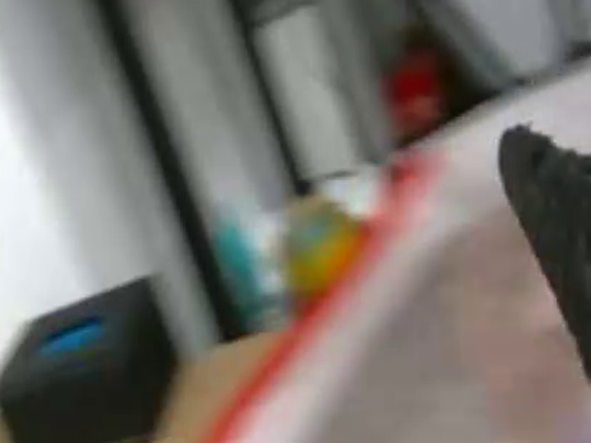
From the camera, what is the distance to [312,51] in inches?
76.45

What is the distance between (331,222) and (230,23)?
0.389 metres

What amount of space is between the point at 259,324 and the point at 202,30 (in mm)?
448

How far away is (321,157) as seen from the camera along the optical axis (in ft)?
6.493

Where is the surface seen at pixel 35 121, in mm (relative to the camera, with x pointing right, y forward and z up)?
(-314, 807, 90)

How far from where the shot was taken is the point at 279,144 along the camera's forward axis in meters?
1.508

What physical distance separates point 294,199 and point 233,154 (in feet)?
0.739

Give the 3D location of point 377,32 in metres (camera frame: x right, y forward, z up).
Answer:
(0.305, 2.817, 0.555)

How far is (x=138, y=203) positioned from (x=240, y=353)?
25.4 centimetres

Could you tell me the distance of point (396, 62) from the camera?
2.871 metres

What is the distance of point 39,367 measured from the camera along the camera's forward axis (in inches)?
31.62

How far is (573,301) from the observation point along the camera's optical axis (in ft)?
0.380

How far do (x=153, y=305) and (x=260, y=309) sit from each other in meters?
0.343

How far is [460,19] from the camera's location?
9.379 feet

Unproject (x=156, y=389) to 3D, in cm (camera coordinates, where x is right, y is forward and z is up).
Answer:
(-15.8, 78.9, -14.2)

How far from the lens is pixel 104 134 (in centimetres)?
94.8

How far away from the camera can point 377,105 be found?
279.7 cm

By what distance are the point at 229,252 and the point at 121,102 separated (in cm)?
23.3
